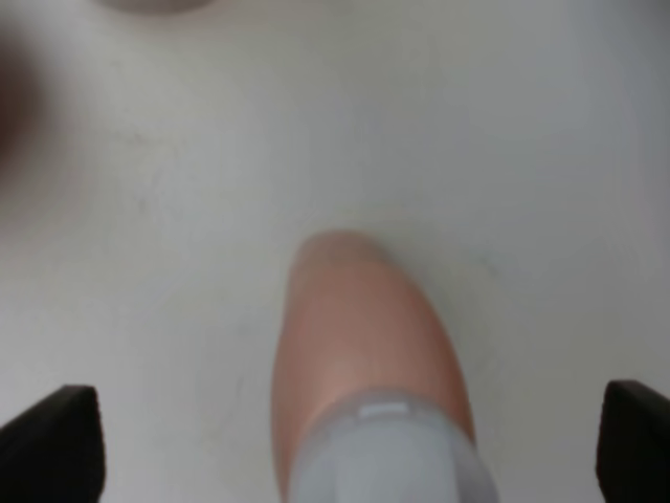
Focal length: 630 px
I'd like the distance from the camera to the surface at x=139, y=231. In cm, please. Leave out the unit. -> 18.7
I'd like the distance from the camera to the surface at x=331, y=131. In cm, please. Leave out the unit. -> 19.0
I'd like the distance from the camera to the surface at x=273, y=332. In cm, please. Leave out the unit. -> 19.4
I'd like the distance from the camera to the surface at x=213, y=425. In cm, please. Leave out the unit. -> 19.5
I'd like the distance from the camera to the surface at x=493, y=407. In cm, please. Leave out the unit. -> 20.4
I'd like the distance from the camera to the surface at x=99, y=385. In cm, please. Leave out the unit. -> 19.0
